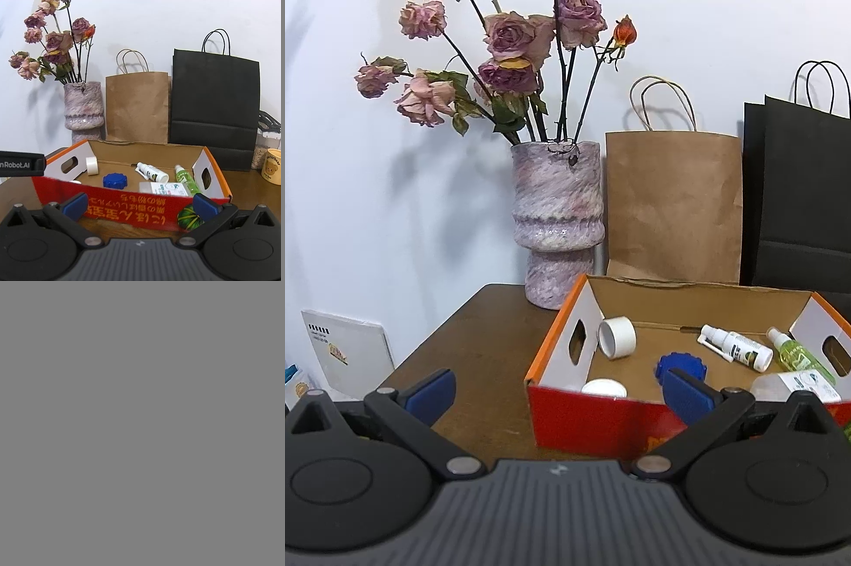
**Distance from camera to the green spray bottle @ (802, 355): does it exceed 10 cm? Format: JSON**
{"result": true}

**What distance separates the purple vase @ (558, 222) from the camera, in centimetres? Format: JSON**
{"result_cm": 42.3}

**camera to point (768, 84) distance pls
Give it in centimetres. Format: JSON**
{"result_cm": 38.6}

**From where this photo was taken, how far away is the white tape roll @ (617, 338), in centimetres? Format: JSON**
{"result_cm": 33.9}

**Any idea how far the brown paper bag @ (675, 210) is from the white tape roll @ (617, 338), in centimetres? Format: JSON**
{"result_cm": 21.8}

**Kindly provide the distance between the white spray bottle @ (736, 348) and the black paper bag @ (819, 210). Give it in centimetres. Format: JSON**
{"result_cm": 24.0}

